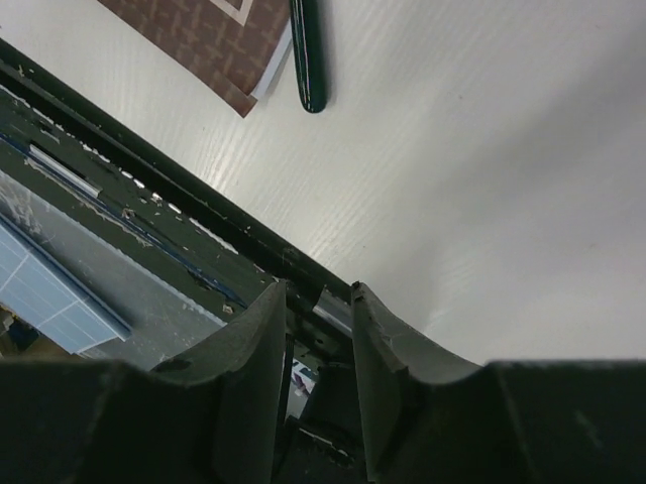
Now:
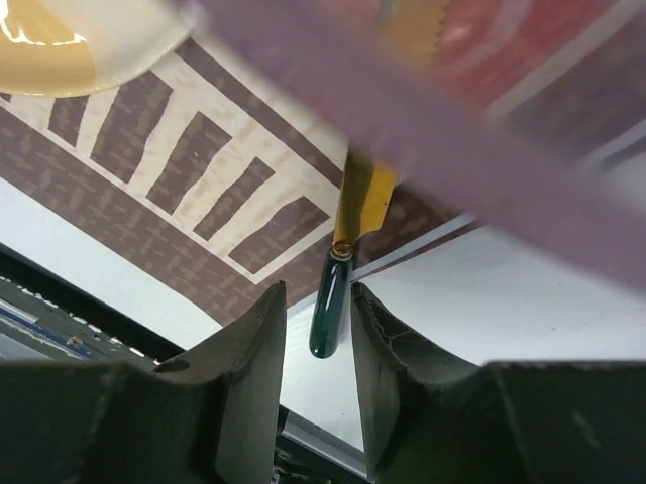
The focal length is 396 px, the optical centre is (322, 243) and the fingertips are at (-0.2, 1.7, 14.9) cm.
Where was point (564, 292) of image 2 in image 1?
out of view
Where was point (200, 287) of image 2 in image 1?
[201, 52]
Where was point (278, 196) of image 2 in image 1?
out of view
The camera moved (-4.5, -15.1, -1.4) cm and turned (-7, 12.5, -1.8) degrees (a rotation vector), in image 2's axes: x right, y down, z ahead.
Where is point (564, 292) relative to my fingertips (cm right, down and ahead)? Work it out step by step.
Same point in image 1: out of view, so can't triangulate
Estimated depth: about 13.8 cm
Right of the camera = (x - centre x) * depth / focal length = (564 - 322) * 13.8 / 396 = 8.4 cm
Down from the camera = (y - centre y) * depth / focal length = (292 - 243) * 13.8 / 396 = 1.7 cm
From the fingertips = (right, down, depth) - fingertips = (8.4, 1.7, 13.8) - (-0.2, 1.7, 14.9) = (8.6, 0.0, -1.1) cm
Between the fingers? no
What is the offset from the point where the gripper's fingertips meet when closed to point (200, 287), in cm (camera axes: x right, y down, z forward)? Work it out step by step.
Same point in image 1: (201, 52)
Lens distortion: small
Corrected for the turn = (201, 52) rotated by (7, -12.5, 1.8) degrees = (92, -42)
Parallax in y = -42 - 287 = -329 px
Pixels from centre = -42 - 243 = -285 px
Depth = (focal length * move down - pixels from centre * move ahead) / parallax = (396 * (-15.1) - (-285) * (-1.4)) / (-329) = (-5979.6 - 399) / (-329) = -6378.6 / (-329) = 19.4 cm
Right of the camera = (x - centre x) * depth / focal length = (200 - 322) * 19.4 / 396 = -6.0 cm
Down from the camera = (y - centre y) * depth / focal length = (287 - 243) * 19.4 / 396 = 2.2 cm
From the fingertips = (right, down, depth) - fingertips = (-6.0, 2.2, 19.4) - (-0.2, 1.7, 14.9) = (-5.8, 0.5, 4.5) cm
Between the fingers? no
